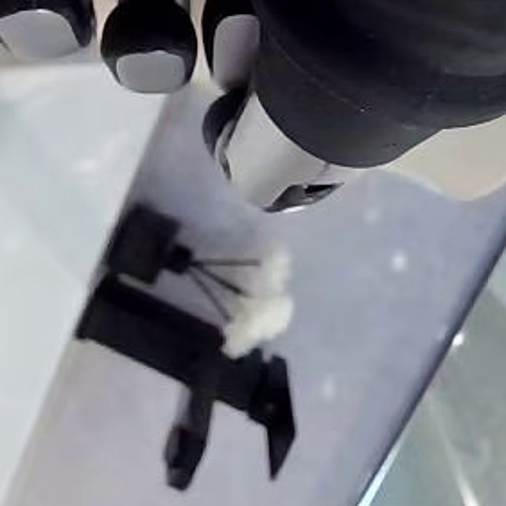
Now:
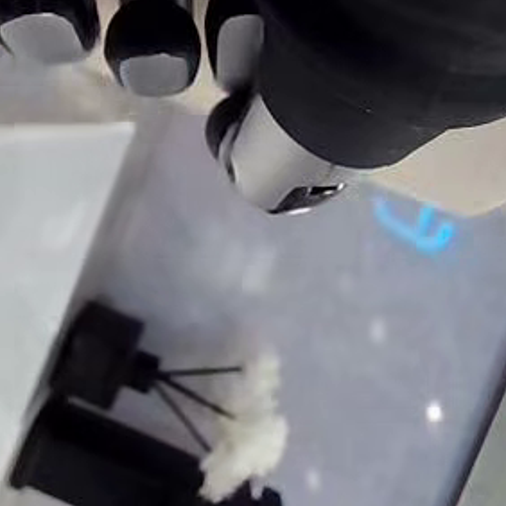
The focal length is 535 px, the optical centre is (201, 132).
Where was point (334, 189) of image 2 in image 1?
on the gripper
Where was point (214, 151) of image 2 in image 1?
on the gripper
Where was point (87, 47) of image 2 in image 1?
on the gripper
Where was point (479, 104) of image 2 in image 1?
on the gripper
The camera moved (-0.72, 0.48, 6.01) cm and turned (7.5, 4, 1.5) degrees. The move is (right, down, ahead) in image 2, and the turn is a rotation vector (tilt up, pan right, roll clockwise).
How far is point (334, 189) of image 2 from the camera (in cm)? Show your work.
Same point in image 1: it moves with the camera, so can't triangulate
Depth: about 11.2 cm
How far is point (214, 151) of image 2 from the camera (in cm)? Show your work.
Same point in image 1: it moves with the camera, so can't triangulate
Depth: about 13.2 cm
